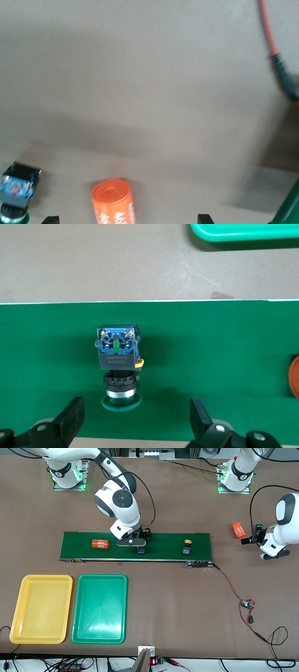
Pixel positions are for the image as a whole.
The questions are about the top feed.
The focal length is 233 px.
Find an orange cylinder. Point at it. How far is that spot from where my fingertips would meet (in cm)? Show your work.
Where the fingertips would meet: pixel (130, 220), depth ≈ 16.4 cm
Orange cylinder: pixel (115, 214), depth ≈ 26.7 cm
Forward = object depth - fingertip depth = 26.7 - 16.4 = 10.3 cm
Right of the fingertips ≈ -2.4 cm
Down from the fingertips ≈ 3.2 cm
Distance = √(forward² + right² + down²) = √(10.3² + (-2.4)² + 3.2²) = 11.0 cm
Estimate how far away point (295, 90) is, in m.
0.250
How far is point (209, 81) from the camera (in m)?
0.246
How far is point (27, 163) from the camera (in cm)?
28.1
